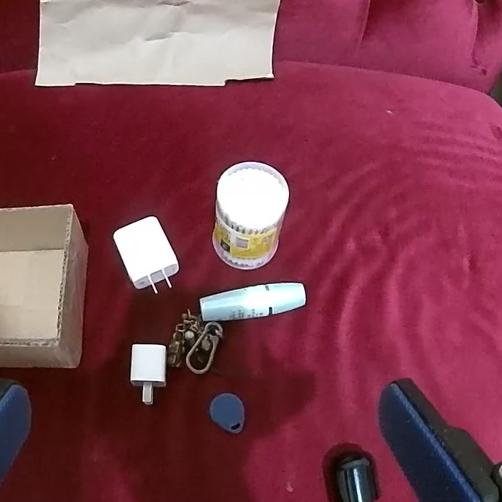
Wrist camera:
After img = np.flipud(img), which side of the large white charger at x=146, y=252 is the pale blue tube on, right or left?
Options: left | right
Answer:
right
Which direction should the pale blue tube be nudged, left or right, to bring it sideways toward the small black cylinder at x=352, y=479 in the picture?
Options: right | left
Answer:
right
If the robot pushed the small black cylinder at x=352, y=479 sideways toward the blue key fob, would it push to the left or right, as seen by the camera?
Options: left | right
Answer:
left
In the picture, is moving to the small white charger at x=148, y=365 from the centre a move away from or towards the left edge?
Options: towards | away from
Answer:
towards
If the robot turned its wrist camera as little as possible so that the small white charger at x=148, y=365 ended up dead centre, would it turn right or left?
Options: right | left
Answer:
left
